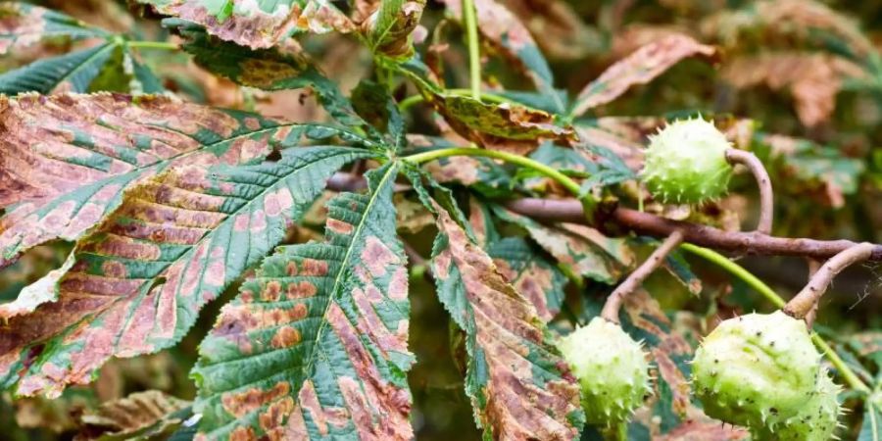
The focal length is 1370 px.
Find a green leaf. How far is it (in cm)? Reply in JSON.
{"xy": [269, 71], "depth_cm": 51.4}
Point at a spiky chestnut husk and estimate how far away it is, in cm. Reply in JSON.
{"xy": [756, 369], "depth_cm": 44.9}
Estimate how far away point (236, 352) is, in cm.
40.9
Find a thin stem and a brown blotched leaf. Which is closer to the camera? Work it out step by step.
Thin stem: pixel (778, 304), depth ≈ 51.6 cm
Brown blotched leaf: pixel (638, 70), depth ≈ 64.4 cm
Compare the depths: 51.6 < 64.4
Closer: thin stem
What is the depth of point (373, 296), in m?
0.44
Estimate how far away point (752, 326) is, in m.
0.45
